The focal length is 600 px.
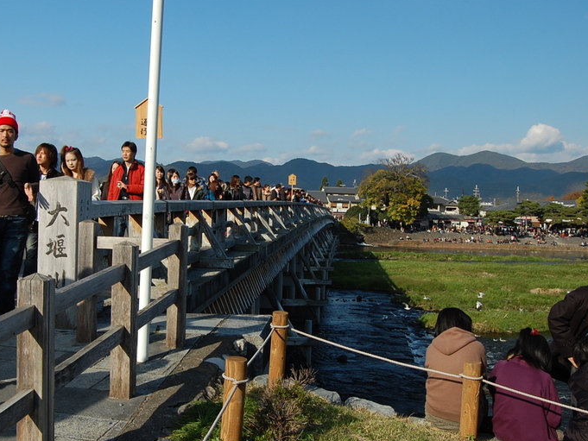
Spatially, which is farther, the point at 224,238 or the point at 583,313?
the point at 224,238

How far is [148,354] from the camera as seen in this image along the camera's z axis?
5.33 meters

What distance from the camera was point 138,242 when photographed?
5878 mm

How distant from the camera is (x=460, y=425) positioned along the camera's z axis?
5.16m

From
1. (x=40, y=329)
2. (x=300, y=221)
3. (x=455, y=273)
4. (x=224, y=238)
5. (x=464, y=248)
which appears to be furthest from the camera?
(x=464, y=248)

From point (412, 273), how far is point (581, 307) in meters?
33.2

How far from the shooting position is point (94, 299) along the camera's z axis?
5.46 meters

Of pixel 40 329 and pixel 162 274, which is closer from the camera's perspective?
pixel 40 329

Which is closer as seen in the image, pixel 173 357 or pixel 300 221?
pixel 173 357

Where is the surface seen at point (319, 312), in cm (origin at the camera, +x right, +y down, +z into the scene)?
(98, 375, 2448)

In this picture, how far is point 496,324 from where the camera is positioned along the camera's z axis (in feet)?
74.8

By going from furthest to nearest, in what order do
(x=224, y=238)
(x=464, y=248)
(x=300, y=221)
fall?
(x=464, y=248)
(x=300, y=221)
(x=224, y=238)

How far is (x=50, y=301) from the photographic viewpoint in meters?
2.91

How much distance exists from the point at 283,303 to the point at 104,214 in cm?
1339

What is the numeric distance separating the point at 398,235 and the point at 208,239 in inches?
2902

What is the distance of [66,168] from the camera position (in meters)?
7.51

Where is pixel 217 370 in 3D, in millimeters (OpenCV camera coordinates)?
(-660, 1286, 5079)

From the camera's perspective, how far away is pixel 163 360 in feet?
17.4

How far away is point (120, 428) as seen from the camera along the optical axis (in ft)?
12.3

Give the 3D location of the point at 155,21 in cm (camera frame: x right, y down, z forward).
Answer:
(-119, -172, 507)

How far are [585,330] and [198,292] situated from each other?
4.53 metres

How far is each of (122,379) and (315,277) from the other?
25.7 metres

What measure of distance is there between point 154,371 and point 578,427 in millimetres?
3455
